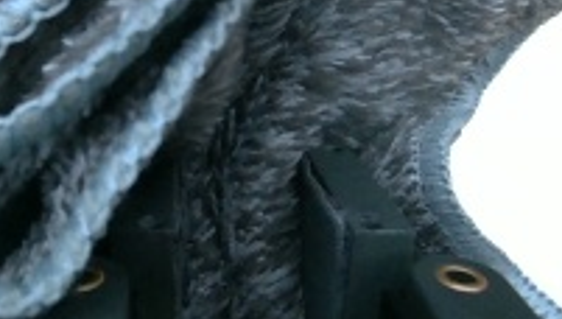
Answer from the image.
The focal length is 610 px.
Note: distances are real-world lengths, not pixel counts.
Q1. What's the as-the-crow-flies distance from the point at [434, 211] to the point at [294, 43]? Answer in a sentence.
A1. The distance separating the point at [434, 211] and the point at [294, 43] is roughly 4.6 cm.

Q2. From this vantage point, how far off is the point at [364, 40]? Answer in a sentence.
A2. The camera sees the point at [364, 40] at a depth of 11.5 cm.

Q3. Estimate how far from the lens the point at [434, 211] is. Answer in a sentence.
A3. From the lens, the point at [434, 211] is about 13.0 cm away.

Q4. Camera-to-point at [294, 43] range? Answer in a sentence.
A4. As far as I can tell, the point at [294, 43] is 11.3 cm from the camera.

Q5. From where the camera is, is the point at [501, 309] the more distant one compared to the point at [535, 261]? (Y/N)
A5. N

Q6. What depth does the camera see the point at [155, 292] at? Answer in a sentence.
A6. The distance between the camera and the point at [155, 292] comes out to 7.4 cm.

Q7. From the camera, how far is the point at [255, 141]? Answer in a sentence.
A7. From the viewpoint of this photo, the point at [255, 141] is 10.7 cm away.

